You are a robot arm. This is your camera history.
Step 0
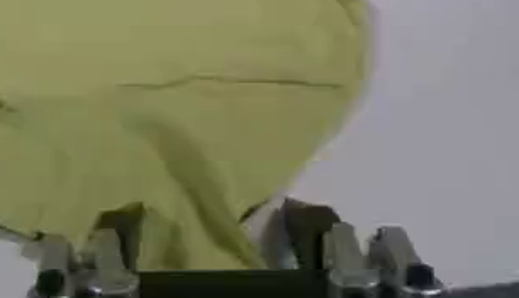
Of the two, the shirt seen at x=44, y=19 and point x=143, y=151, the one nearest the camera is point x=143, y=151.
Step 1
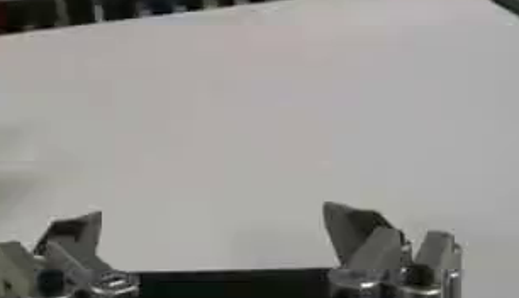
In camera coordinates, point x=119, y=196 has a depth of 35.3 cm.
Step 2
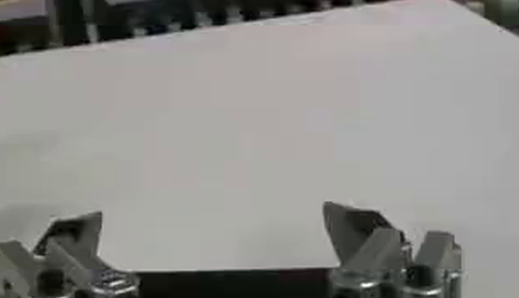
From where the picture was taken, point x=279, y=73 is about 52.5 cm away.
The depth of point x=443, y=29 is 59.1 cm.
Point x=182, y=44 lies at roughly 59.7 cm from the camera.
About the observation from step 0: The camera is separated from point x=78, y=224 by 22.7 cm.
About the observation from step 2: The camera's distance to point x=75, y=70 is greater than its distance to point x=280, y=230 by 22.4 cm.
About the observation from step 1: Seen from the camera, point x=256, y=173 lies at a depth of 37.0 cm.
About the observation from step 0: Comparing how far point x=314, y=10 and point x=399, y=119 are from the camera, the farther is point x=314, y=10.
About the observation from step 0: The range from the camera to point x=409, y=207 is 25.1 cm.
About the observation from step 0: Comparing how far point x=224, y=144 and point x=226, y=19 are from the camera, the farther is point x=226, y=19.
